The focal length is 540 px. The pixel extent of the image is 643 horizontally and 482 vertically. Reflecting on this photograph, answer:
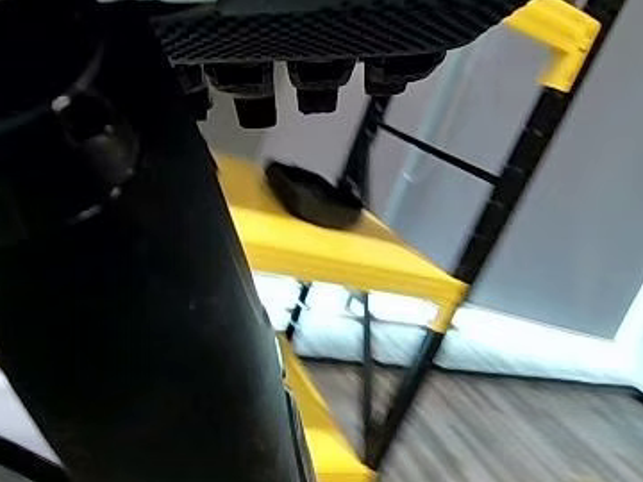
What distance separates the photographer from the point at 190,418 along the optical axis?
7.0 cm

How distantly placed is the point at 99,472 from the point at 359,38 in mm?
68

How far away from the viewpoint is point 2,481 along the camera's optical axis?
0.418m

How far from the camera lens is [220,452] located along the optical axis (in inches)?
2.93

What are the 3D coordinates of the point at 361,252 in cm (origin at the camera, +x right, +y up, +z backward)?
(5.5, -1.5, -77.6)

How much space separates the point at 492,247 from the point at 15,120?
855 mm

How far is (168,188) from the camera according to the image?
60 mm

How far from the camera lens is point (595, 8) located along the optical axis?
0.811m

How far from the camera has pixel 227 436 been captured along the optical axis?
0.242 feet

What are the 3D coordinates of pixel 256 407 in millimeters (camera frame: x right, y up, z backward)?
(-9, -24, -76)

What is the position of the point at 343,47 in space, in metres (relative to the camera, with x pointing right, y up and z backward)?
(0.003, 0.027, -0.076)

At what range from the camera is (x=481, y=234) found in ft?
2.789

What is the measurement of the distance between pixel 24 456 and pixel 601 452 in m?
1.680

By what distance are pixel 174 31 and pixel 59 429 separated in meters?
0.052

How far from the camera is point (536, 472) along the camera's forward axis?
4.785ft

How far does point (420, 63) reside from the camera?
0.101 meters

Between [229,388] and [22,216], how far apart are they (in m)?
0.035

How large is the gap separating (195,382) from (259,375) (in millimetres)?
11
